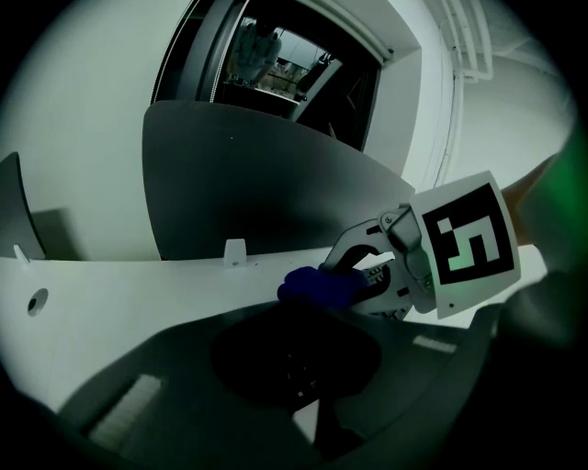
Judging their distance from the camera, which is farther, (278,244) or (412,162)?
(412,162)

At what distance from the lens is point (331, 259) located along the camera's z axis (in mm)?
167

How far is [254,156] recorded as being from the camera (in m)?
0.178

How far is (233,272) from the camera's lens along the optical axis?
9.54 inches

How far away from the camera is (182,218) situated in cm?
17.4

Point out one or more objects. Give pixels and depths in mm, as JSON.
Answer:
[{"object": "cloth", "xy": [316, 287], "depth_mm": 139}]

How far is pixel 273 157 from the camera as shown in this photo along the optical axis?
19.0 cm

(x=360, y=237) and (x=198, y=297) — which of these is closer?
(x=360, y=237)

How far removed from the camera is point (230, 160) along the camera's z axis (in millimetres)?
166

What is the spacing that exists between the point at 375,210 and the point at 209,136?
1.465 ft

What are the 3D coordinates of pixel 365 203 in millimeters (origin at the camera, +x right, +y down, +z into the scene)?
(200, -85, 349)

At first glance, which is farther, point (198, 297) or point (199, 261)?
point (199, 261)

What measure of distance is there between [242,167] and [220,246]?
139 mm

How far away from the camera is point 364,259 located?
0.378 metres

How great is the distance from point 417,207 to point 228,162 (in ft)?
0.704

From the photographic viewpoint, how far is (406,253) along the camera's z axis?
104mm

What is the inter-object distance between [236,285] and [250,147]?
218 mm

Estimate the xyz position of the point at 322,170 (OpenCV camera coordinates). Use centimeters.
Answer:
(5.7, -11.8, 23.9)
